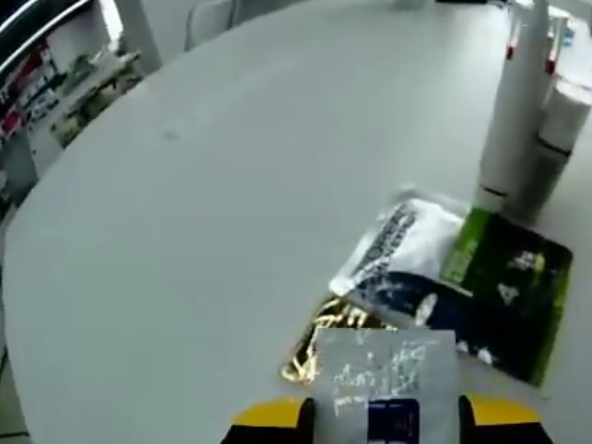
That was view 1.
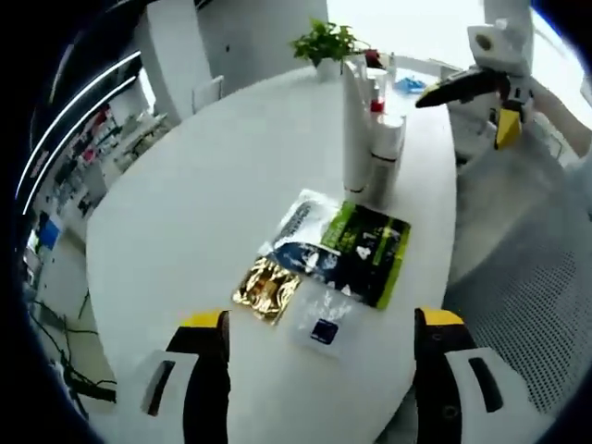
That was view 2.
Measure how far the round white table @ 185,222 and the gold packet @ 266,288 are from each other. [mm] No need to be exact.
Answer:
199
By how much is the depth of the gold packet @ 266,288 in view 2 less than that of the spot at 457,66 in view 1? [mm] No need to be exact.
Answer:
194
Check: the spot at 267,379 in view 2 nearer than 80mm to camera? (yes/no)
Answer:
no
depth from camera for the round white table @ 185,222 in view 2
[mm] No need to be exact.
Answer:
281
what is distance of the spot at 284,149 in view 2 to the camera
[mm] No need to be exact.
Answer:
365
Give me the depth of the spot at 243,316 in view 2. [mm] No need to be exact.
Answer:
186
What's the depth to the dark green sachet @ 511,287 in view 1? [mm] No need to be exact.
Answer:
166
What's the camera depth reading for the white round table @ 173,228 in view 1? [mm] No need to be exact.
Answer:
295
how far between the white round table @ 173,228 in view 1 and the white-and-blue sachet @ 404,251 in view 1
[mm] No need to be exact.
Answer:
221
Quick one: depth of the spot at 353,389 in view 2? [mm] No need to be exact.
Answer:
132
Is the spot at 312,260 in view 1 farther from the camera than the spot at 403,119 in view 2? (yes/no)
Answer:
yes
